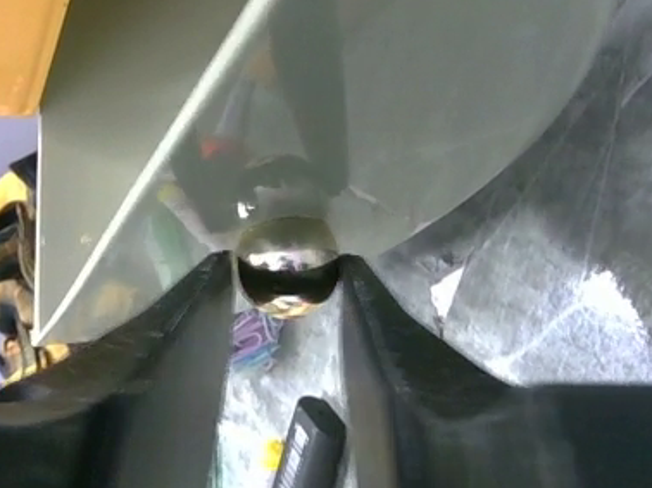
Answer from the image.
1. Guess how far the spot at (535, 56) is from the lens. Use inches. Digits only.
5
2. Not the pixel distance, the real one: how far is the spot at (171, 211) from the spot at (499, 106), in inches? Digits only.
3
3. From the camera, how far is the spot at (288, 225), in inches? Digits only.
6
4. What's the distance from my viewpoint to the spot at (104, 404), in inches? Digits only.
3
